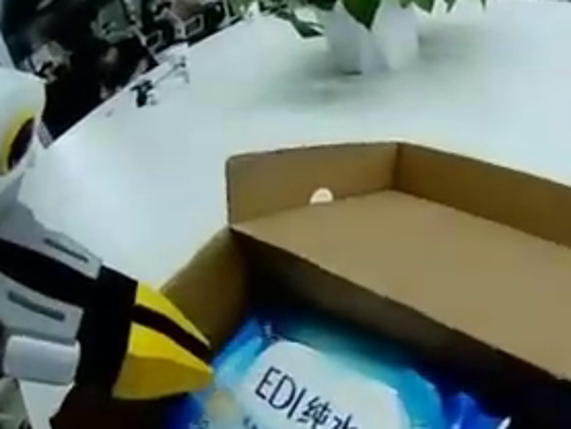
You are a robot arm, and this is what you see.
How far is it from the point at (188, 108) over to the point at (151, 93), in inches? approximately 12.0 inches
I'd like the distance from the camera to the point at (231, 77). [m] approximately 0.928 meters
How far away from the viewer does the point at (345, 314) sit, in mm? approximately 200 millimeters
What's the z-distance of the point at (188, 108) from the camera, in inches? approximately 33.7 inches
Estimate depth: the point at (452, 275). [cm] approximately 18.5 centimeters
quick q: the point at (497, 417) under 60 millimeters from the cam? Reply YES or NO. NO
